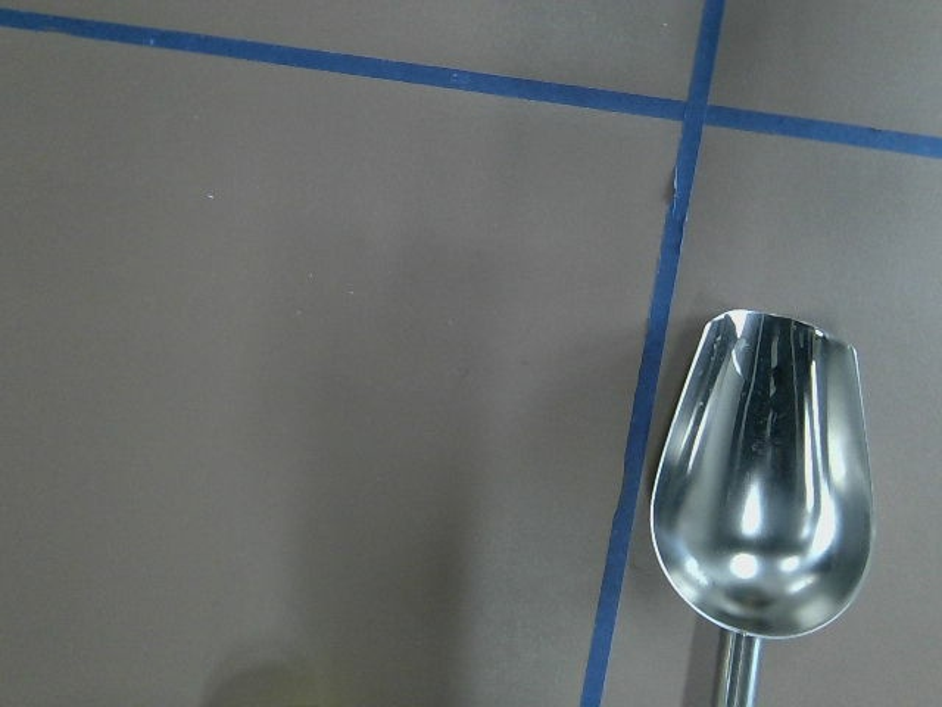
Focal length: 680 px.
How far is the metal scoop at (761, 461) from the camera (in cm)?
31.1
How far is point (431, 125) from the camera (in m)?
0.350
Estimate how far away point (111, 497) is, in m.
0.364
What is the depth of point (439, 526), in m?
0.351
